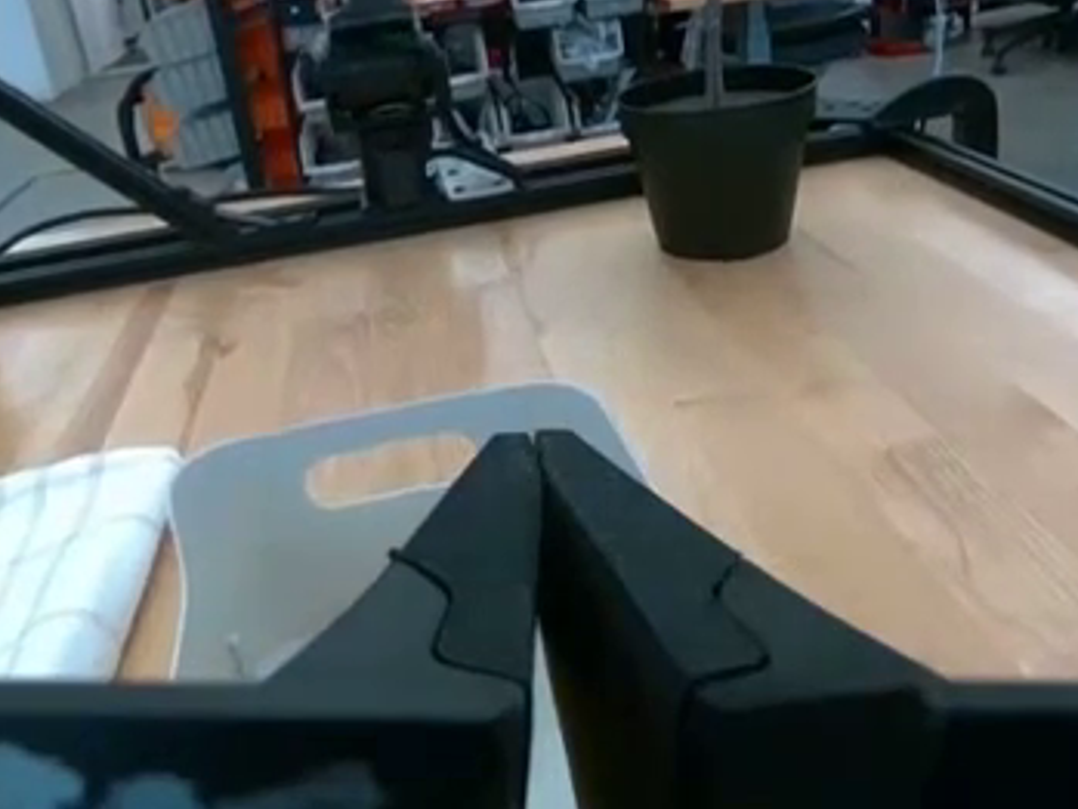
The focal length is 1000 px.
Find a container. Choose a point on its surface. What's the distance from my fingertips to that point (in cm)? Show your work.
Where the fingertips would meet: pixel (529, 473), depth: about 10.9 cm
Container: pixel (718, 155), depth: about 56.7 cm
Forward = object depth - fingertip depth = 56.7 - 10.9 = 45.8 cm
Right of the fingertips: about 15.2 cm
Down from the fingertips: about -10.2 cm
Total distance = sqrt(forward^2 + right^2 + down^2) = sqrt(45.8^2 + 15.2^2 + (-10.2)^2) = 49.3 cm
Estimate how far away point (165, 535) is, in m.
0.422
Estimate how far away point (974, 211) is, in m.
0.627
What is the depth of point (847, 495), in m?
0.379
